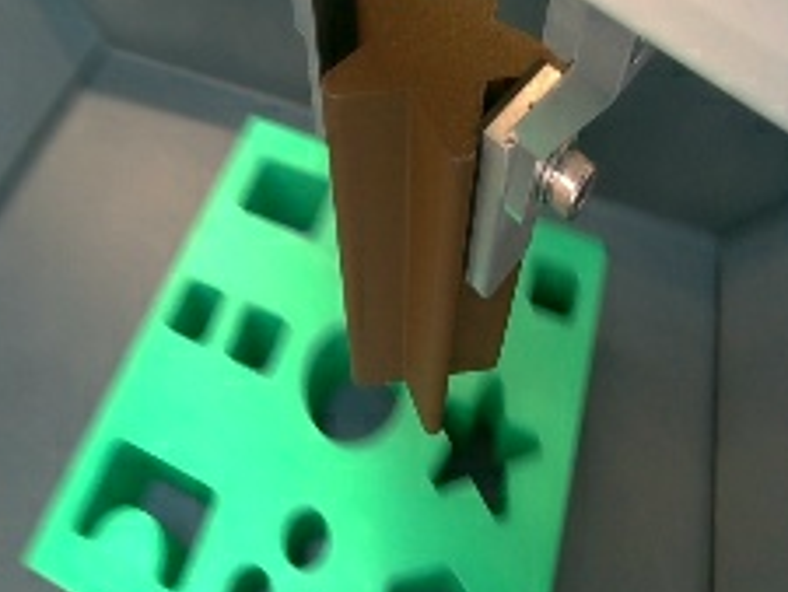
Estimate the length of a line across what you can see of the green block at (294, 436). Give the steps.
Real size ≈ 23.0 cm
Opposite edges: (121, 374), (563, 532)
Size in the image = sqrt((563 - 121)^2 + (532 - 374)^2) = 469 px
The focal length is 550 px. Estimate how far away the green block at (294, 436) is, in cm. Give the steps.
Distance = focal length * real size / size in the image = 550 * 23.0 / 469 = 27.0 cm
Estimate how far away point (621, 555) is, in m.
0.292
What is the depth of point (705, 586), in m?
0.284
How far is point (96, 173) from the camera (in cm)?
41.3
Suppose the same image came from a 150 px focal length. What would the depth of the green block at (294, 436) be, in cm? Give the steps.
Distance = focal length * real size / size in the image = 150 * 23.0 / 469 = 7.4 cm
